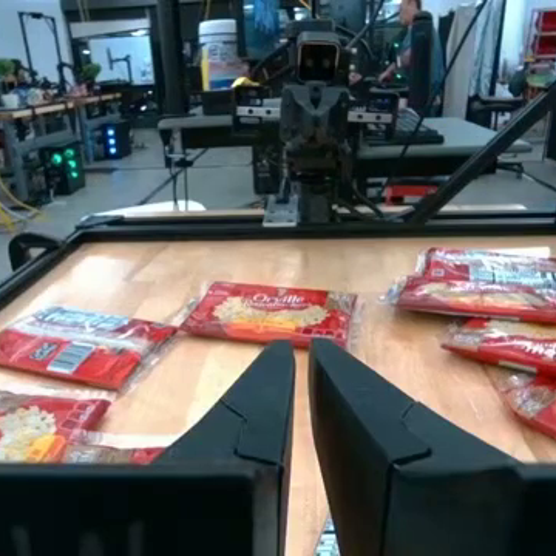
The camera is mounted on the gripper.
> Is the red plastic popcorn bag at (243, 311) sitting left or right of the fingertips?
Left.
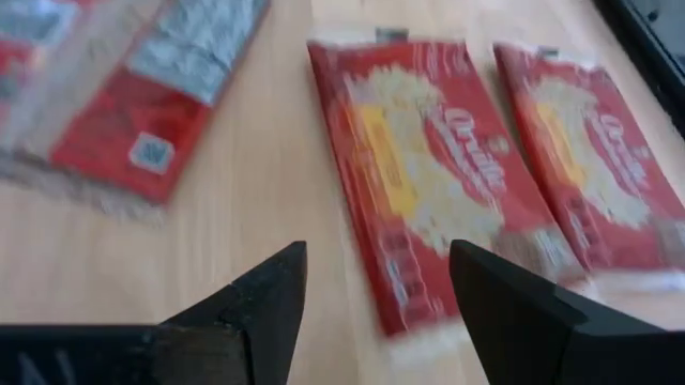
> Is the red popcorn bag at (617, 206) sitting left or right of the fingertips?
Right.
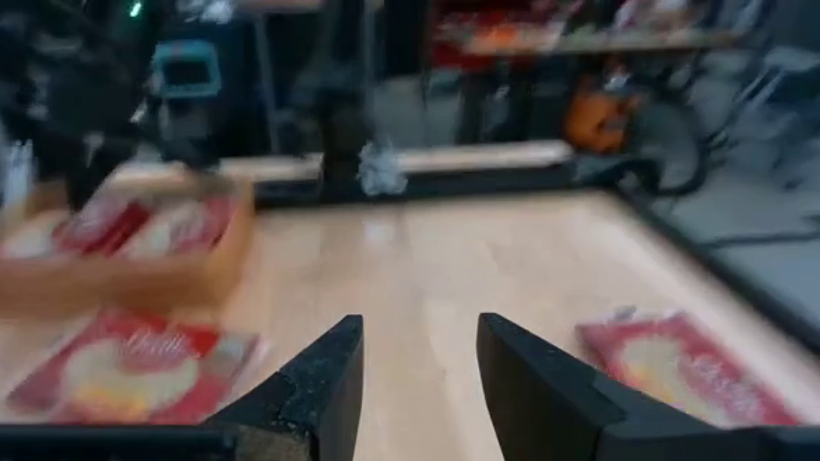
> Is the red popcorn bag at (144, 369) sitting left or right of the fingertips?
Left.
